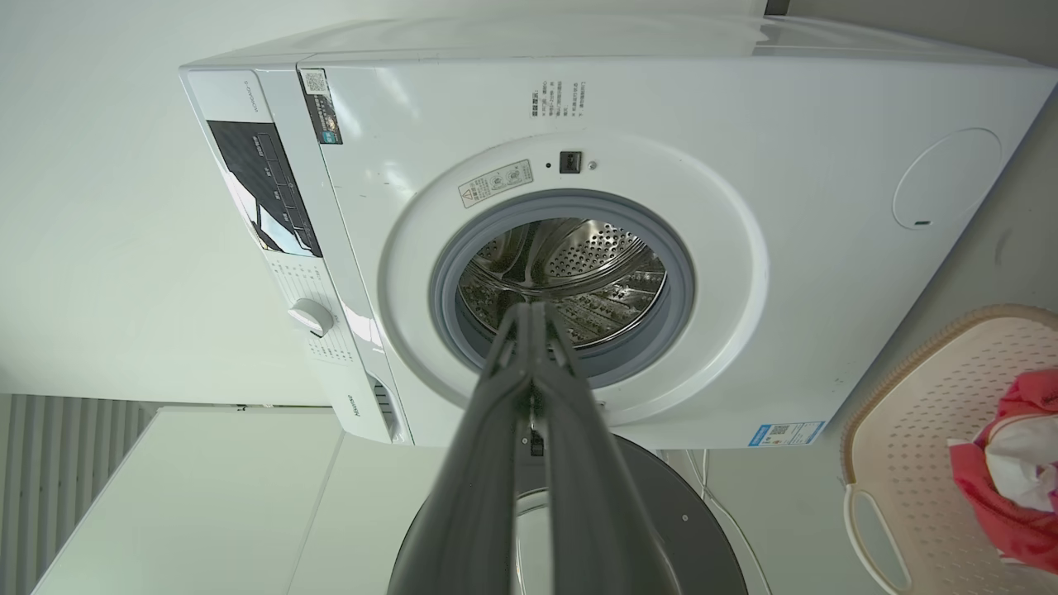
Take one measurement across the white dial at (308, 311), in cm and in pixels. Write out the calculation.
True size ~ 5.3 cm
Endpoints: (296, 301), (329, 329)
Apparent size = sqrt((329 - 296)**2 + (329 - 301)**2) = 43 px
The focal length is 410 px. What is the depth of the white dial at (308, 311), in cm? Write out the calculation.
Depth = focal length * true size / apparent size = 410 * 5.3 / 43 = 50.5 cm
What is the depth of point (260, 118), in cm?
38.5
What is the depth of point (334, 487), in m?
1.181
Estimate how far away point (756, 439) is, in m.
0.693
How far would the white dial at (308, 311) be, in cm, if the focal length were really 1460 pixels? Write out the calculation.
Depth = focal length * true size / apparent size = 1460 * 5.3 / 43 = 180.0 cm
